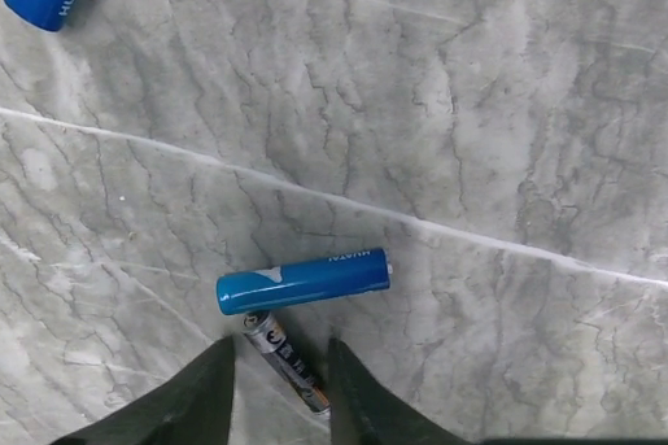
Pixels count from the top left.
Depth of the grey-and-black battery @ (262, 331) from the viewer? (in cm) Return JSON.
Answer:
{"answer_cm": 13.8}
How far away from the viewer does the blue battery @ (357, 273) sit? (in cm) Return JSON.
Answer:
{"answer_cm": 12.3}
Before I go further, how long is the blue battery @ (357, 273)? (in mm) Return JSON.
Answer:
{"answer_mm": 43}
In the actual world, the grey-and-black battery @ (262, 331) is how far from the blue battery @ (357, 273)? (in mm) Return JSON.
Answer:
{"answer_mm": 32}
